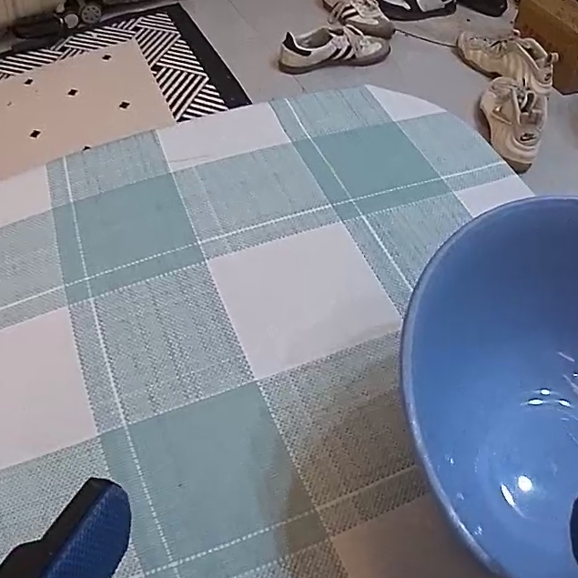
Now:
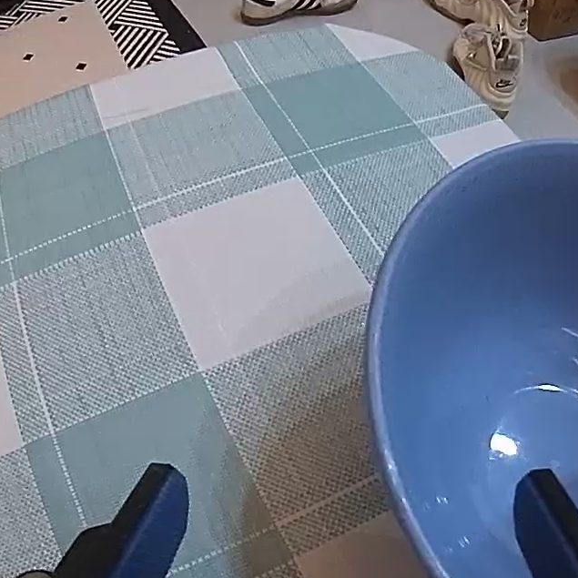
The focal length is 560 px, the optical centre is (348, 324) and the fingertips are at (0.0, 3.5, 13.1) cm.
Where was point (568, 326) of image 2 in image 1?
[564, 351]
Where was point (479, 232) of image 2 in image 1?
[490, 273]
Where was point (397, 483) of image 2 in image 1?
[434, 478]
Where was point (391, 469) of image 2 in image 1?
[427, 465]
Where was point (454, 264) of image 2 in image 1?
[470, 297]
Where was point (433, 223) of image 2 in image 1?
[454, 264]
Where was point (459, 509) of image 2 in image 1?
[475, 503]
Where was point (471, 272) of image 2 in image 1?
[484, 304]
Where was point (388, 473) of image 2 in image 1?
[423, 469]
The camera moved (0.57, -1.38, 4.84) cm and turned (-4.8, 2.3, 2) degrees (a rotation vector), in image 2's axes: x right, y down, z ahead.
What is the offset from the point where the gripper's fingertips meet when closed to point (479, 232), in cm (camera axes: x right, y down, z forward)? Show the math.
Match in image 1: (490, 273)
Lens distortion: too large to triangulate
Depth by eye ≈ 19.2 cm
Right of the camera ≈ 4.6 cm
Down from the camera ≈ -3.3 cm
From the fingertips = (right, down, depth) - fingertips = (4.6, -3.3, 19.2) - (0.0, 3.5, 13.1) = (4.6, -6.8, 6.1) cm
Between the fingers? no
